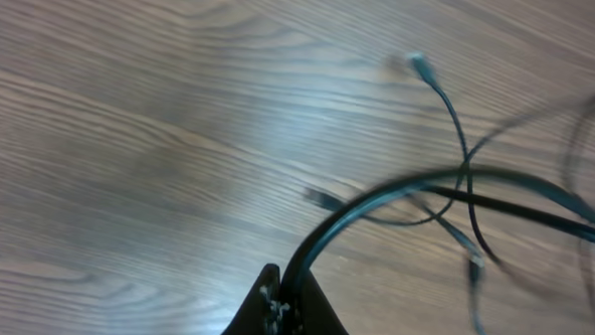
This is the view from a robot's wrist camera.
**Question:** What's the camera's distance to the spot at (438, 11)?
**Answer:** 0.334 metres

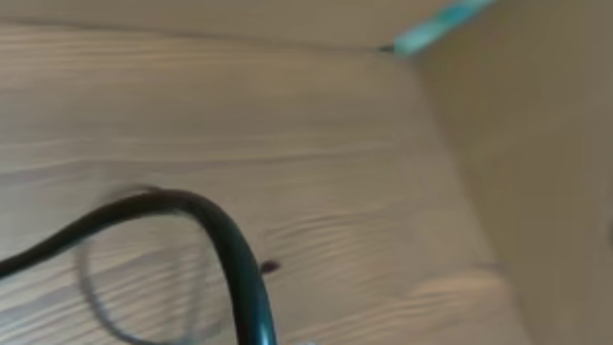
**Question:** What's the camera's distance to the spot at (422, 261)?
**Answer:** 0.904 metres

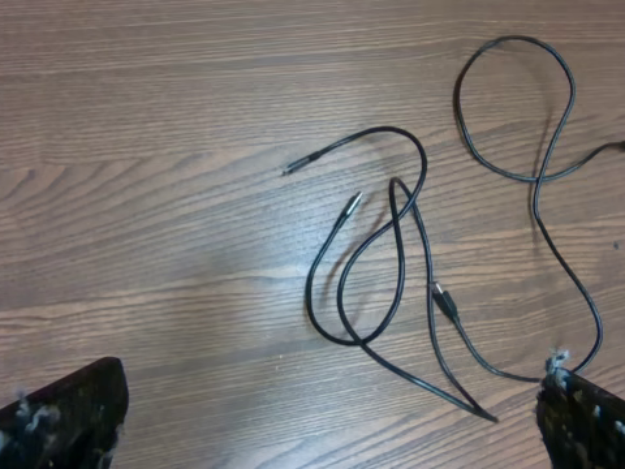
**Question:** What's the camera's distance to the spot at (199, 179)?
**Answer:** 0.413 metres

